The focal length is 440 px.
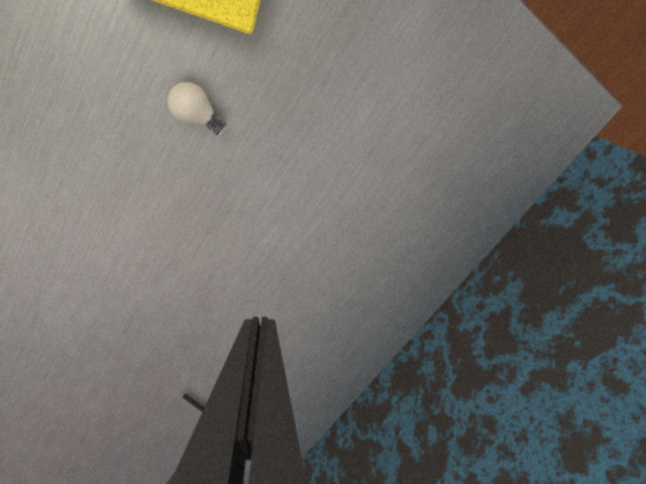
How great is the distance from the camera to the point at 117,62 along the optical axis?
317 mm

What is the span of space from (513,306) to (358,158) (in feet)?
1.269

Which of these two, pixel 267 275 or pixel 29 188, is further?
pixel 267 275

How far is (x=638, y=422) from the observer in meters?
0.454

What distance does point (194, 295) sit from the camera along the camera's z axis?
431mm

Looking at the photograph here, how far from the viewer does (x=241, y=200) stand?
389 millimetres

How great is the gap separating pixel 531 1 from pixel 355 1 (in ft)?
3.183

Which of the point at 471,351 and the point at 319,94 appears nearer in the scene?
the point at 319,94

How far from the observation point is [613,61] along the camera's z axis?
3.882 ft

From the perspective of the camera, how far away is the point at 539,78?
38.4 cm

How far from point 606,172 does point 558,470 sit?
39.1 centimetres

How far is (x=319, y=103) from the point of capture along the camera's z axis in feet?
1.178

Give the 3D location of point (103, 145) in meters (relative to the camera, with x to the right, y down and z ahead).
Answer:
(-0.172, -0.076, 0.344)

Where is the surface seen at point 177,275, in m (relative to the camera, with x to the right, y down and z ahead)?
(-0.139, 0.032, 0.416)

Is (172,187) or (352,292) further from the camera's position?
(352,292)

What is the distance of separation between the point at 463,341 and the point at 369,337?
9.80 inches

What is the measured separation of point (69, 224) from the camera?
37.1 centimetres
